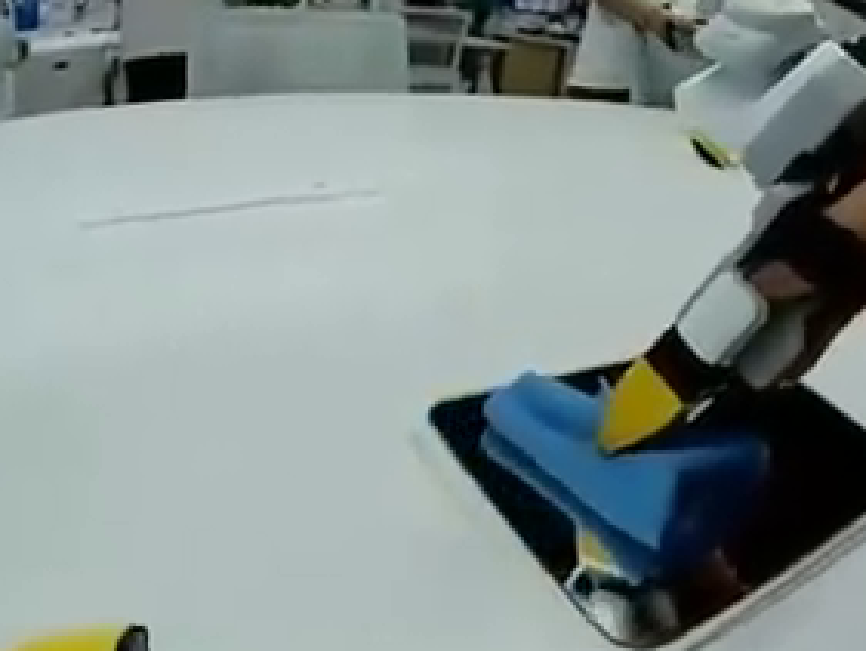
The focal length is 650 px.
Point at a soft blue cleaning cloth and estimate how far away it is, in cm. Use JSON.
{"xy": [661, 507], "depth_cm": 24.5}
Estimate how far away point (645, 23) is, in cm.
153.8
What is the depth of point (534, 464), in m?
0.284
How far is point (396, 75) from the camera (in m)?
1.282
